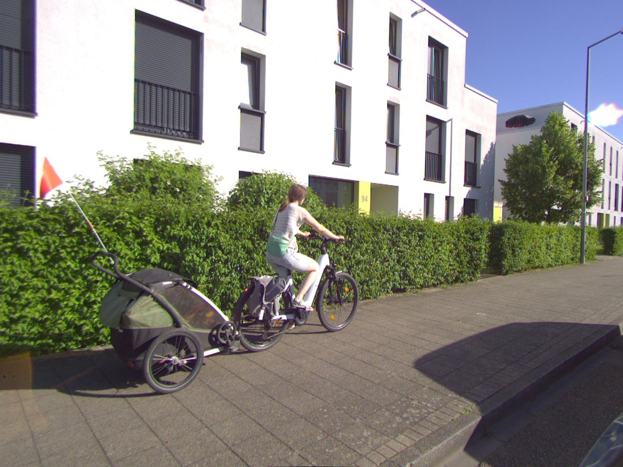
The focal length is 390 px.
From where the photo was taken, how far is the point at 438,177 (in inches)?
600

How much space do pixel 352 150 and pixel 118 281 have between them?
30.7ft

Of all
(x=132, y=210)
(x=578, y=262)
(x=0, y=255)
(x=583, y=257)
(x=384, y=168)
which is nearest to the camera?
(x=0, y=255)

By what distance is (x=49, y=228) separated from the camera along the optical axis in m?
3.82

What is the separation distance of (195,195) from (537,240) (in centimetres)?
1102

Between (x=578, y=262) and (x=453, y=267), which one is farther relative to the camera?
(x=578, y=262)

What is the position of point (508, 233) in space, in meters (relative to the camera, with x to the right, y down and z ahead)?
(5.58, 0.00, 10.87)

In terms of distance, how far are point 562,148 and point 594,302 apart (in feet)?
38.9

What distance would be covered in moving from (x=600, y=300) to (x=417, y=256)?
3559 millimetres

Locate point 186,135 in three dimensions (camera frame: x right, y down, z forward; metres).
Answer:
(-2.77, -2.10, 8.58)

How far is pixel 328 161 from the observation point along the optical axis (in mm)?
11117

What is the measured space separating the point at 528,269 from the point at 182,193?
34.7 ft

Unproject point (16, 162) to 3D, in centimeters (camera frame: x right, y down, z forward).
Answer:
(-505, -117, 667)

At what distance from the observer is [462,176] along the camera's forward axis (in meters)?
16.1

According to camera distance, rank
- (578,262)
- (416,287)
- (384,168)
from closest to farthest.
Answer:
(416,287) < (384,168) < (578,262)

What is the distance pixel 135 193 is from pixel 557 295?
7787 mm

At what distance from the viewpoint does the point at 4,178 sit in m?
6.59

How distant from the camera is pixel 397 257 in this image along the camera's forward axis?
7674mm

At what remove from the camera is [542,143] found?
55.8 ft

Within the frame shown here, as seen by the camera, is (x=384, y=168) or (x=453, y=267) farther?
(x=384, y=168)

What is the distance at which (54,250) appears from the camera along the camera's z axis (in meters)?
3.92

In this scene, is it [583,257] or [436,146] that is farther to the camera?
[583,257]

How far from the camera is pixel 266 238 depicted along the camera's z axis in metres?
4.08
